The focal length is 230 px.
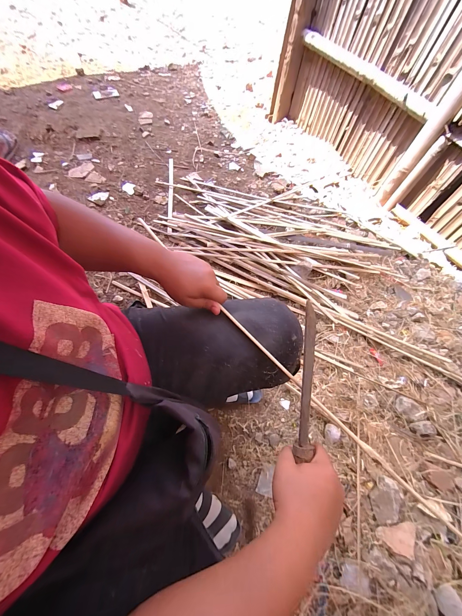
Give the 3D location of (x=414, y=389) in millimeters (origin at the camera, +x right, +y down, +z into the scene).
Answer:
(613, 272, 781)

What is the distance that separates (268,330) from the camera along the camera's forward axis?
16.29 inches

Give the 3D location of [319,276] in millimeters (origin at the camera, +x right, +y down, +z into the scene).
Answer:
(384, -139, 1020)

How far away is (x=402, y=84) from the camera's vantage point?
103.9 cm

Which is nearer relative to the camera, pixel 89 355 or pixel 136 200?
pixel 89 355

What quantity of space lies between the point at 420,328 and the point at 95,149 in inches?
73.07

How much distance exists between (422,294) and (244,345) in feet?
3.28

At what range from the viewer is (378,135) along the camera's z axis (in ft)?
3.89

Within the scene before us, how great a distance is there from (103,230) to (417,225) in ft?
4.50

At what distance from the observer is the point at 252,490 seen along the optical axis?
2.116 ft

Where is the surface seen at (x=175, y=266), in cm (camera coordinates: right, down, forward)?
(-9.0, -6.8, 38.1)

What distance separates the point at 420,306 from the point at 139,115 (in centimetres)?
197.6

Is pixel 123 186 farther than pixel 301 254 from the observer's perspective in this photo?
Yes

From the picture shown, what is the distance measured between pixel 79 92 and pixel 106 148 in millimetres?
776

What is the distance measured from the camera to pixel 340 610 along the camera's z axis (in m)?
0.52

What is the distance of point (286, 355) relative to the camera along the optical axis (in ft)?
1.36

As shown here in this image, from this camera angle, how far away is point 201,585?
23.4 cm

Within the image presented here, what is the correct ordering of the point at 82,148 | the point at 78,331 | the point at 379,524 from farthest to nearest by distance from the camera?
the point at 82,148, the point at 379,524, the point at 78,331

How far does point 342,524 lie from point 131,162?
5.735 ft

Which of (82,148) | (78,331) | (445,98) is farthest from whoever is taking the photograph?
(82,148)

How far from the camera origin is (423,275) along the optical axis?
104.4 cm

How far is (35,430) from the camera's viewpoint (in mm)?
211

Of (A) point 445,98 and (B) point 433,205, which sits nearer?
(A) point 445,98
